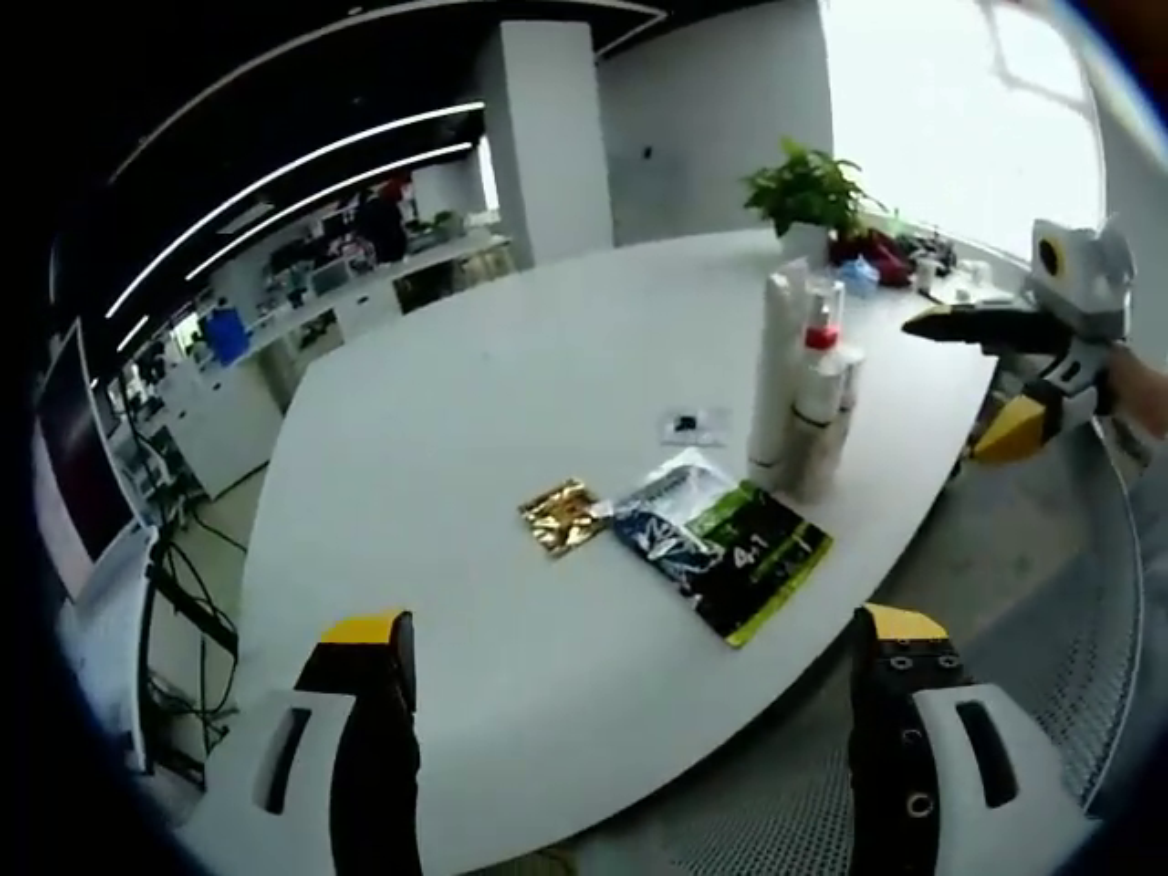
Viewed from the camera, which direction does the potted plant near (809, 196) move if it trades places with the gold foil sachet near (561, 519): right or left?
left
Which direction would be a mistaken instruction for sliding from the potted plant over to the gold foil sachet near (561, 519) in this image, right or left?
right
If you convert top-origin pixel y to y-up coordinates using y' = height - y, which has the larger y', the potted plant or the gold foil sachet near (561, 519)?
the potted plant
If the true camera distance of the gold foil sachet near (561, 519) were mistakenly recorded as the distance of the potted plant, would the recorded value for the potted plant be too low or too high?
too low
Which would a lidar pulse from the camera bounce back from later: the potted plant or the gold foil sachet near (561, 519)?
the potted plant
